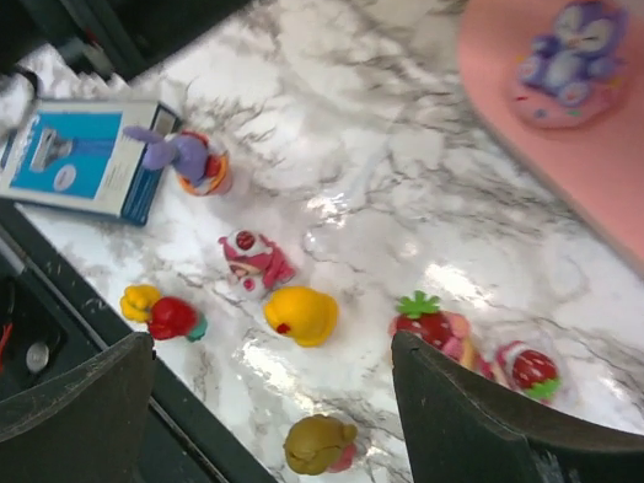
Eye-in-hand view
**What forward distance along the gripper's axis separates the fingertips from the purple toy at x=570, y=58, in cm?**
around 18.5 centimeters

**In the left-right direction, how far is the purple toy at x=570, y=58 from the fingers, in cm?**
16.4 centimeters right

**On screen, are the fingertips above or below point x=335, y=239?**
below

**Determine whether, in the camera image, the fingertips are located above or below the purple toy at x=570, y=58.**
below

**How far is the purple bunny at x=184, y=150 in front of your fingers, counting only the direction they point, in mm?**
around 219 millimeters

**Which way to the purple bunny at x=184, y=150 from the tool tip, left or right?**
left

